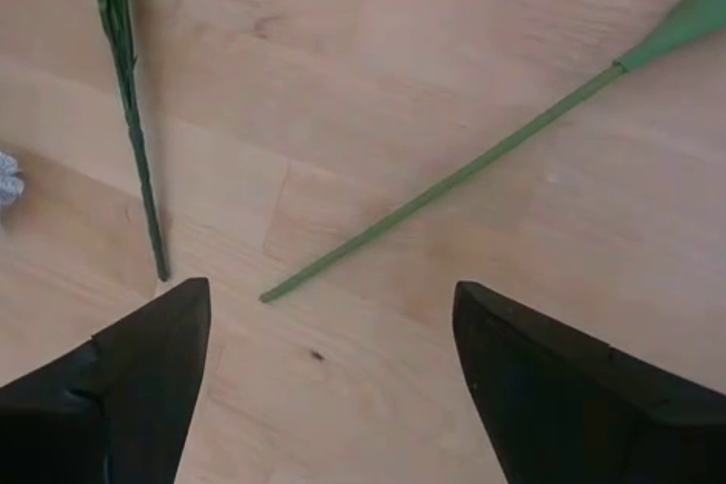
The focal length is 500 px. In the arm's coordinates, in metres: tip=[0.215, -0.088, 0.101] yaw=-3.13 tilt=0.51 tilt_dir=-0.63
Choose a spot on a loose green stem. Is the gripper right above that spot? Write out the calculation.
Loose green stem: pixel (440, 190)
Going straight down, the gripper lands at: (423, 241)
Gap right in the image ≈ 0.006 m
Gap up in the image ≈ 0.022 m
Image right, in the arm's axes = (cos(yaw), sin(yaw)) = (cos(-3.13), sin(-3.13)) = (-1.000, -0.012)
Image up, in the arm's axes = (-sin(yaw), cos(yaw)) = (0.012, -1.000)
Move = gap right × image right + gap up × image up = 0.006 × (-1.000, -0.012) + 0.022 × (0.012, -1.000) = (-0.006, -0.022) m
Target = tip + move = (0.215, -0.088) + (-0.006, -0.022) = (0.209, -0.110) m
Length of the move = √((-0.006)² + (-0.022)²) = 0.023 m
Lined up (within 0.02 m)? 0.023 ≥ 0.02, so no
